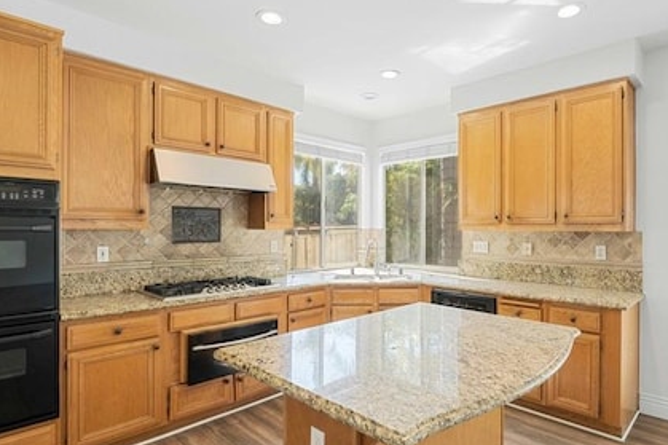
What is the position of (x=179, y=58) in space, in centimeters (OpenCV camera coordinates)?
(-111, -120, 322)

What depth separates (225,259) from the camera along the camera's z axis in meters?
3.78

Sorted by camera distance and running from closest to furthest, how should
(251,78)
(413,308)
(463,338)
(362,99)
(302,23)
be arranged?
1. (463,338)
2. (413,308)
3. (302,23)
4. (251,78)
5. (362,99)

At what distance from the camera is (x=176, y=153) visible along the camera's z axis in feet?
10.3

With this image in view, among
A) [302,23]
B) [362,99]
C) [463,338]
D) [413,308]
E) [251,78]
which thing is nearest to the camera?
[463,338]

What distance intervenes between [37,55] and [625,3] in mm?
3372

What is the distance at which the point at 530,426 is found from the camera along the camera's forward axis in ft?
9.11

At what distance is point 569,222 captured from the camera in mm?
3023

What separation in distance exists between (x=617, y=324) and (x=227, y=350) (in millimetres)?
2463

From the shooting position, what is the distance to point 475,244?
401 cm

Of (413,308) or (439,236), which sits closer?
(413,308)

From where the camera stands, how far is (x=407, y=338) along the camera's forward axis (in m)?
1.70

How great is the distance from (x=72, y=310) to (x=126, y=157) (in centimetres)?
106

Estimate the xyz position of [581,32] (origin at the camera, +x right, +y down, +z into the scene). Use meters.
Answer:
(1.69, -1.29, 2.67)

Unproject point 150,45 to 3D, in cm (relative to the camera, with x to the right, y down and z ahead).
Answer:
(-126, -124, 310)

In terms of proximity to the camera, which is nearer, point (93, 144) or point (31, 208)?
point (31, 208)

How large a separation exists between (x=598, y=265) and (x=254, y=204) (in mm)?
2977

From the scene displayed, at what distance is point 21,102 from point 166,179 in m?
0.85

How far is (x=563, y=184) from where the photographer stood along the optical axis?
3052mm

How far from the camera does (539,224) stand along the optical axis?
3.19m

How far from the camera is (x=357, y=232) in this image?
509 cm

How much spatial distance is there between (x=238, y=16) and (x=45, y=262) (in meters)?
1.83

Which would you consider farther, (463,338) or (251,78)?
(251,78)
